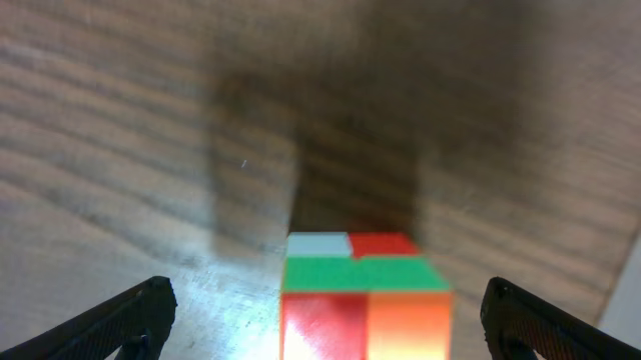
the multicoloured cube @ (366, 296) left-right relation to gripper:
Right.
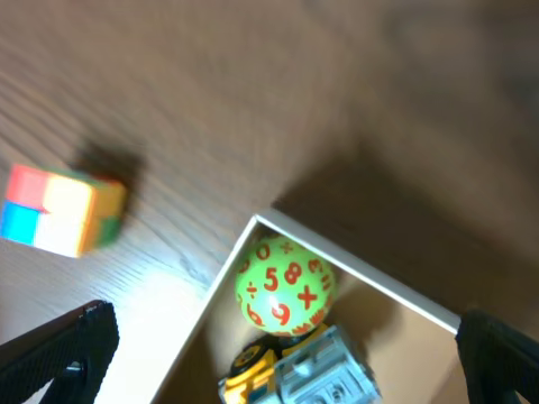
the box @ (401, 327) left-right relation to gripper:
Right.
